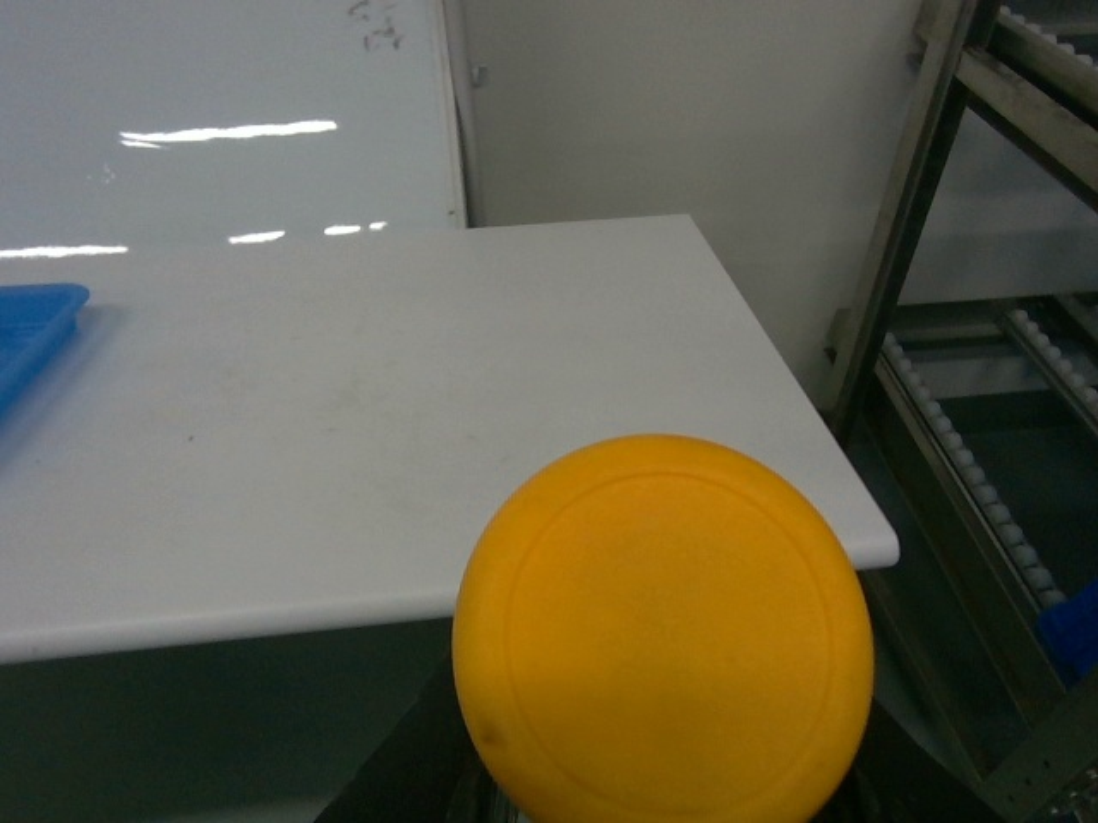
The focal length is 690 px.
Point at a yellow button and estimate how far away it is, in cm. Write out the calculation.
Position in the image: (663, 628)
Edge pixels: (453, 628), (870, 628)
Size in the image = 870 - 453 = 417 px
Physical size ~ 4.1 cm
Distance = focal length * physical size / size in the image = 690 * 4.1 / 417 = 6.8 cm
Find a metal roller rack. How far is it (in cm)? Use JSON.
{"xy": [1006, 309], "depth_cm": 134.0}
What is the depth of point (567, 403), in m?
0.528
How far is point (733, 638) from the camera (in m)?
0.065
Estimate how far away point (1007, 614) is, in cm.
92.9
